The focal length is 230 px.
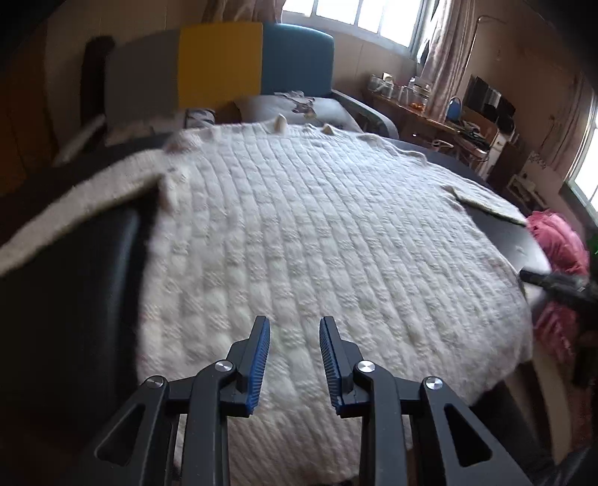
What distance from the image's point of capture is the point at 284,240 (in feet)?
0.659

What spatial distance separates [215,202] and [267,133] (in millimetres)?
222

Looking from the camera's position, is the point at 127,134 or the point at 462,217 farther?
the point at 127,134

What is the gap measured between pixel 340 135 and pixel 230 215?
0.330m

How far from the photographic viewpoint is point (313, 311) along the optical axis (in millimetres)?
161

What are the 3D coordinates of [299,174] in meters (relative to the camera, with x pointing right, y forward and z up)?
(0.007, 0.285, 0.113)

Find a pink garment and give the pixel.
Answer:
(561, 239)

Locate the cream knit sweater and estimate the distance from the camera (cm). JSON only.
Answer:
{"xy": [299, 239], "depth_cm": 20.5}

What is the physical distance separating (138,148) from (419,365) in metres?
0.526

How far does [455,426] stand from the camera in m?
0.047

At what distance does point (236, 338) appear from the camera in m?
0.141

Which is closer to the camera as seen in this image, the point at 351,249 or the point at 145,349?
the point at 145,349

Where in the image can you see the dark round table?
[67,299]

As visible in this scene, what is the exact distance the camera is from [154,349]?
4.91 inches

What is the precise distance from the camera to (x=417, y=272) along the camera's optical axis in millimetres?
202

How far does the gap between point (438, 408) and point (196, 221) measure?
0.220 metres

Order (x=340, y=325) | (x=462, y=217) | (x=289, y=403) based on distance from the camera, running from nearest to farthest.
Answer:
1. (x=289, y=403)
2. (x=340, y=325)
3. (x=462, y=217)

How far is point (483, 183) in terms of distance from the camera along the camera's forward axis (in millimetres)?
508

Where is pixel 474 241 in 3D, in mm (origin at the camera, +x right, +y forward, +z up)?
(265, 262, 29)

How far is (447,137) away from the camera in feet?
3.785
